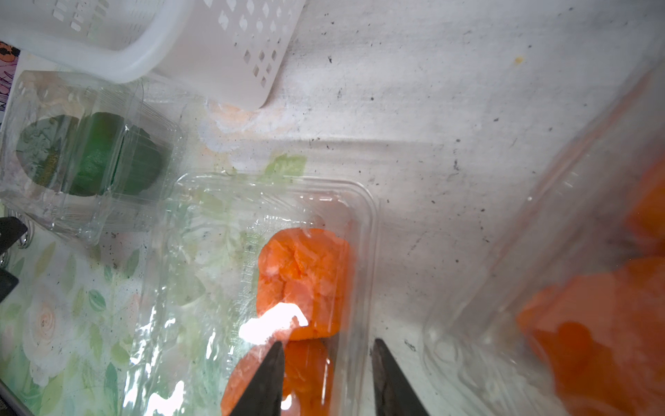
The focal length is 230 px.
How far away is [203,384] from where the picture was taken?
7.78 inches

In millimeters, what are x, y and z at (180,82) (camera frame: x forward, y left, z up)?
(140, 87, 75)

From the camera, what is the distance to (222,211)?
0.691 feet

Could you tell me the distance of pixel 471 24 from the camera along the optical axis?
0.15 meters

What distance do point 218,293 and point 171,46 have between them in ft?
0.55

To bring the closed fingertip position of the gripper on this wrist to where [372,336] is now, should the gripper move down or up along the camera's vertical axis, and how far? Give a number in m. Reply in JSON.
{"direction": "down", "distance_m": 0.024}

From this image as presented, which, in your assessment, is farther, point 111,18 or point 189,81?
point 111,18

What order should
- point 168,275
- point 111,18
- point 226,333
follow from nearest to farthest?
1. point 226,333
2. point 168,275
3. point 111,18

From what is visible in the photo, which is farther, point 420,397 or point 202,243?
point 202,243

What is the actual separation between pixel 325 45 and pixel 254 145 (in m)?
0.10

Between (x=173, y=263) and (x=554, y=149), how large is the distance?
303 millimetres

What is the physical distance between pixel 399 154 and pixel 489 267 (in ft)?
0.28

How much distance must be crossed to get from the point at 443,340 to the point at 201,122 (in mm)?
267

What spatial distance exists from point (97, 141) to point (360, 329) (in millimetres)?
265

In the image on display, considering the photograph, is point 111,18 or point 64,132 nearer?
point 64,132

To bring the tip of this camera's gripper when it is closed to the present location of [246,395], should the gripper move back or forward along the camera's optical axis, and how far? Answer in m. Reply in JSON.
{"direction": "back", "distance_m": 0.028}

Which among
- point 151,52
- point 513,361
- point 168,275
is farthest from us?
point 168,275

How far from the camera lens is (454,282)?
5.59 inches

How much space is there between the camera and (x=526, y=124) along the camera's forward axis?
0.14 metres

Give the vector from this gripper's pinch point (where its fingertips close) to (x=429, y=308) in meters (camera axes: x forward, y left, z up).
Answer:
(0.050, -0.064, -0.003)

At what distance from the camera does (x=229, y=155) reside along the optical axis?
0.21 metres

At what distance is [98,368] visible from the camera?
0.25 meters

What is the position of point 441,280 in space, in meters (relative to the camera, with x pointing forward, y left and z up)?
(0.145, -0.071, -0.037)

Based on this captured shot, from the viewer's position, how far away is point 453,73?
156 mm

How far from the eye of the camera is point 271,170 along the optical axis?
0.20 meters

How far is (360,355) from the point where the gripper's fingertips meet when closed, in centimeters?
7.5

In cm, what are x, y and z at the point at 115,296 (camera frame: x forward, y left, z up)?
(24.9, 22.6, -8.0)
